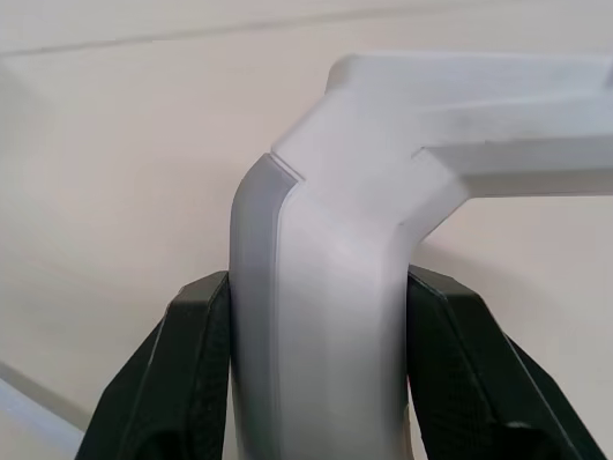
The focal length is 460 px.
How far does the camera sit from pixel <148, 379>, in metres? around 0.062 m
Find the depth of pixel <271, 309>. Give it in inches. around 3.0 in
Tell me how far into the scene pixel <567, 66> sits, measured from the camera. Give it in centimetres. around 7.2 cm
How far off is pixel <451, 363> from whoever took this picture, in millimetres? around 65 mm
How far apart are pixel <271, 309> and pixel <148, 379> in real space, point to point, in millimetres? around 23 mm
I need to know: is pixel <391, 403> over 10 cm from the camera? no
